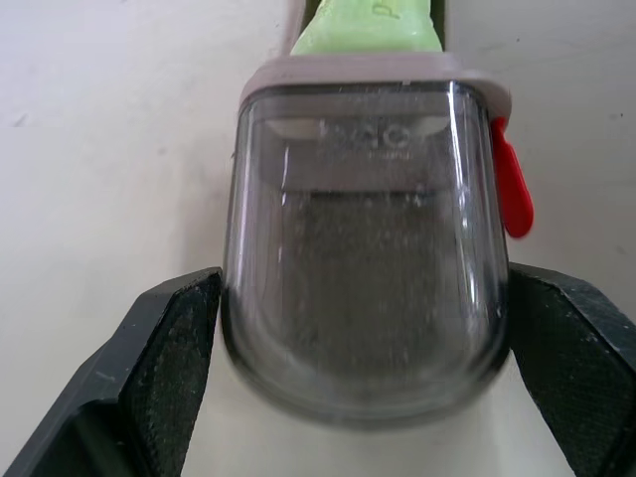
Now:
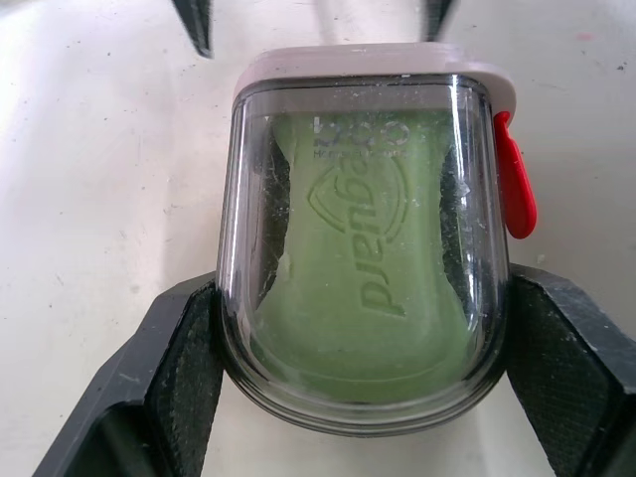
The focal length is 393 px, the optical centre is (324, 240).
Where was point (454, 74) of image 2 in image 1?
moved
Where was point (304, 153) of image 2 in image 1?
moved
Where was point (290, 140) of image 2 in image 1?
moved
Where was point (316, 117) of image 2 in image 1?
moved
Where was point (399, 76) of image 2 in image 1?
moved
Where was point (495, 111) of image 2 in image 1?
on the gripper
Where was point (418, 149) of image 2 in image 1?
moved
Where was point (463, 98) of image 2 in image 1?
moved
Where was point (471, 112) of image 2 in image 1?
moved
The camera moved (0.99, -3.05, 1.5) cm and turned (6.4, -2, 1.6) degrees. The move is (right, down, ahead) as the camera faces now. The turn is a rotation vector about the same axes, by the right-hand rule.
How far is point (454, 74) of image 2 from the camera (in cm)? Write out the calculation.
Same point in image 1: it moved, so can't triangulate
Depth by eye ~ 9.0 cm
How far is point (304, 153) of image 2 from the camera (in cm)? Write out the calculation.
Same point in image 1: it moved, so can't triangulate
Depth by eye ~ 8.7 cm
